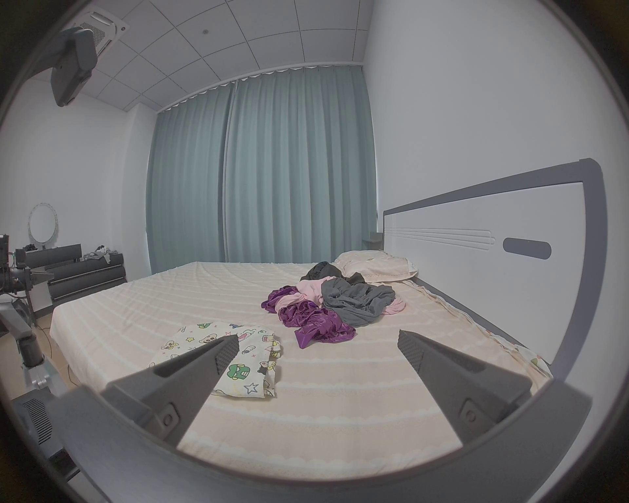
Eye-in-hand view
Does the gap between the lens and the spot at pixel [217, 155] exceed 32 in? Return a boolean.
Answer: true
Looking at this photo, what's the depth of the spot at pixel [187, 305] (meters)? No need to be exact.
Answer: 0.63 m
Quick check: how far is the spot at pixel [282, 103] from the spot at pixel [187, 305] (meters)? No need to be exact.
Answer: 2.26 m
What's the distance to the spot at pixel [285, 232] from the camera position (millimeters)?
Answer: 1808 mm
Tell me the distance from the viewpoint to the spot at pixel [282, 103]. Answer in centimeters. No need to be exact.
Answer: 163 cm
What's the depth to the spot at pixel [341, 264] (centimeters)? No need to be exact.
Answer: 125 cm
